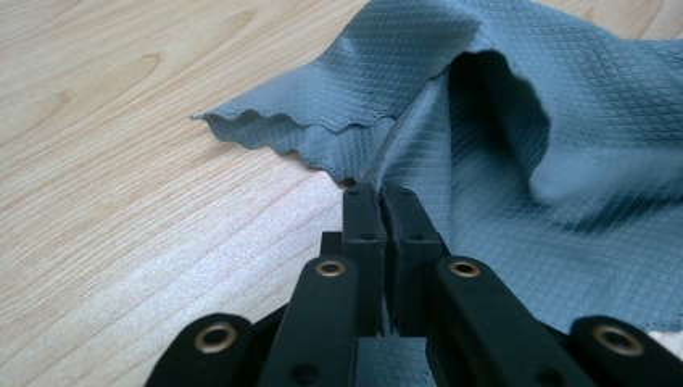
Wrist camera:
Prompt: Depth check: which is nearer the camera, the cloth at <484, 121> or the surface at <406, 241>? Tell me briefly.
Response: Looks like the surface at <406, 241>.

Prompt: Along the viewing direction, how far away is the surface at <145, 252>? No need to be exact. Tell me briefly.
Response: The camera is 0.12 meters from the surface at <145, 252>.

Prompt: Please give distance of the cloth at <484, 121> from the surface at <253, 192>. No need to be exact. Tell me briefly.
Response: About 0.09 meters apart.

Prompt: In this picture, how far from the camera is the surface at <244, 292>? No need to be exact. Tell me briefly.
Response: The depth is 0.12 meters.

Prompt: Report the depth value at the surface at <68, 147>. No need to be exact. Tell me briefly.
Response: Roughly 0.14 meters from the viewpoint.

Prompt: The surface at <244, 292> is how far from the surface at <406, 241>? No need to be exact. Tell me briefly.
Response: Approximately 0.07 meters.

